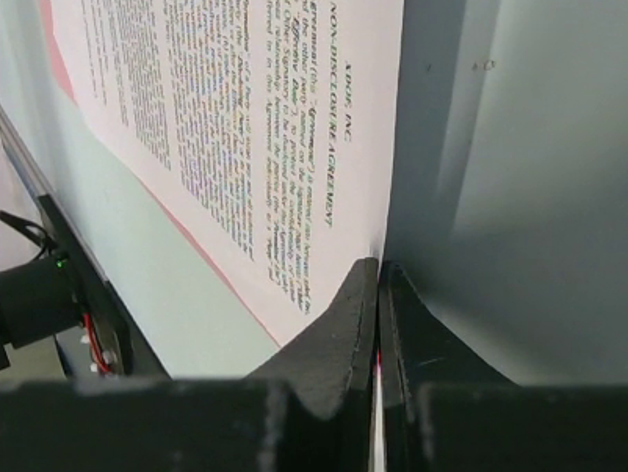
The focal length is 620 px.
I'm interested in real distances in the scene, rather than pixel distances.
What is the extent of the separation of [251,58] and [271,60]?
0.012 meters

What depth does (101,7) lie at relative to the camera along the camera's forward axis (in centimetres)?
28.6

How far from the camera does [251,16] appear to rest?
0.569ft

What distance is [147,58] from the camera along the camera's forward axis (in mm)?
255

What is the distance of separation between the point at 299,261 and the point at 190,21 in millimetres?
88

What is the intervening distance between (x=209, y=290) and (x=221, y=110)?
0.100 meters

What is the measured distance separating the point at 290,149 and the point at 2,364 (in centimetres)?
40.1

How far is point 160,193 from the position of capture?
301mm

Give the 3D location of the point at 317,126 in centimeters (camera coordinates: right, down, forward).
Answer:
(0.1, -2.9, 16.3)

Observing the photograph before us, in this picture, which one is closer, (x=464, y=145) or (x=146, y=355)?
(x=464, y=145)

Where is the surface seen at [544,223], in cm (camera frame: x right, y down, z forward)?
(4.1, -0.2, 10.6)

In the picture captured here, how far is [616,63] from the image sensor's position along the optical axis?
84mm

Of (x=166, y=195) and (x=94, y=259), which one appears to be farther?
(x=94, y=259)

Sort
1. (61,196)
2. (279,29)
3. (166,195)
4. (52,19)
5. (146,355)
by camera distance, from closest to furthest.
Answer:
(279,29), (166,195), (52,19), (146,355), (61,196)

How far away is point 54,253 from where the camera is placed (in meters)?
0.552

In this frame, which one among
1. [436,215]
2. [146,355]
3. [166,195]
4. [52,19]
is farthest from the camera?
[146,355]

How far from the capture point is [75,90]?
14.83 inches

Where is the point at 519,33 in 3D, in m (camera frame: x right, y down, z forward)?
(0.034, -0.034, 0.098)

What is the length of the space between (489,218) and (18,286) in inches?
18.61

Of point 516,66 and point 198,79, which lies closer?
point 516,66

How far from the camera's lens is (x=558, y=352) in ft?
0.373

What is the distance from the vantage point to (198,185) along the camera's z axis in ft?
0.836
